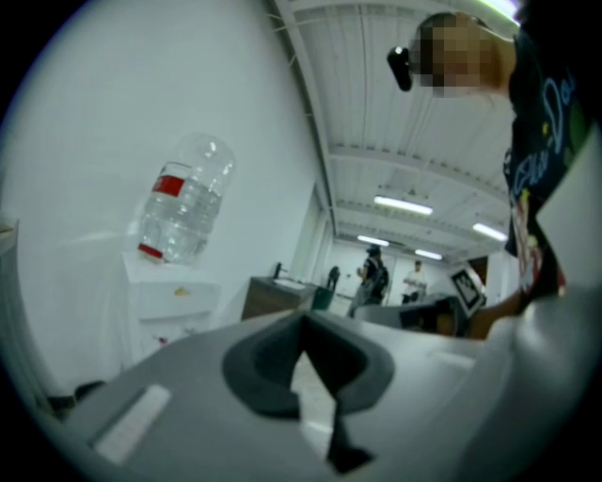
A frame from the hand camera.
Depth estimate for pixel (285, 292), please.

about 1070 millimeters

What is the distance between the camera and pixel (250, 261)?

about 1146 millimeters

What's the distance between pixel (266, 187) and pixel (380, 188)?

about 2566 millimeters

Pixel (331, 136) — depth?

about 1869 millimeters

Could you check which is nearer to the camera, pixel (380, 188) or pixel (266, 187)?

pixel (266, 187)

Checking: how far is pixel (211, 242) from my camera right now?

about 756 millimeters

Find the depth of pixel (340, 162).

about 2370 millimeters

Can you estimate how far pixel (250, 261) is from pixel (331, 136)?

about 2117 millimeters

